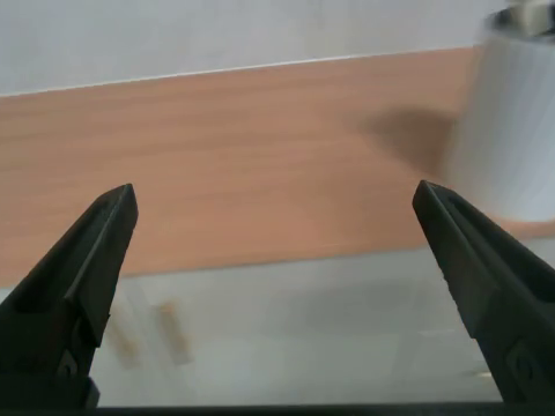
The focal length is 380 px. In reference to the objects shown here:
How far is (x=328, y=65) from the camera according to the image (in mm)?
832

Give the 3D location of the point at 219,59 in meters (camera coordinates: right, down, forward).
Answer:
(-0.137, -0.342, 0.853)

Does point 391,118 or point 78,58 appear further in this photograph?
point 78,58

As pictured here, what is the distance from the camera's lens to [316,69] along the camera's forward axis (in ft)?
2.68

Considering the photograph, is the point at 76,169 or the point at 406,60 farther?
the point at 406,60

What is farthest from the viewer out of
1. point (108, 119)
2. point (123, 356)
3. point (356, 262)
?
point (108, 119)

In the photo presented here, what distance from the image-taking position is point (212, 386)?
0.69 meters

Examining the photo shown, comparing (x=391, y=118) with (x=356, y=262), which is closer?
(x=356, y=262)

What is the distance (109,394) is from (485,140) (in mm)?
737

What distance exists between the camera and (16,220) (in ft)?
1.65

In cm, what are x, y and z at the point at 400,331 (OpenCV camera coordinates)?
(19.3, 19.5, 60.1)

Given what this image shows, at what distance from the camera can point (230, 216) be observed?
474mm

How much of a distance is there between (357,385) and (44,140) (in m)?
0.78

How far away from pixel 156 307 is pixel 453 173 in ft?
1.39

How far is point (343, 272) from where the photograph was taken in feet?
1.49

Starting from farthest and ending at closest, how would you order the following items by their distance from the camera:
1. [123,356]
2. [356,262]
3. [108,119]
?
[108,119] → [123,356] → [356,262]

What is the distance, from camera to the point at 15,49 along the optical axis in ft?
2.56

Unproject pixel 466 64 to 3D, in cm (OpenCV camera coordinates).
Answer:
(37.7, -28.9, 77.5)

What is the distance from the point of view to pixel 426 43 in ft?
2.89

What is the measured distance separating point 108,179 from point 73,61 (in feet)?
1.44

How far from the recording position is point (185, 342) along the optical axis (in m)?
0.55

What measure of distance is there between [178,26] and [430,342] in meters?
0.80

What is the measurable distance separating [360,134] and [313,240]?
24.2 centimetres
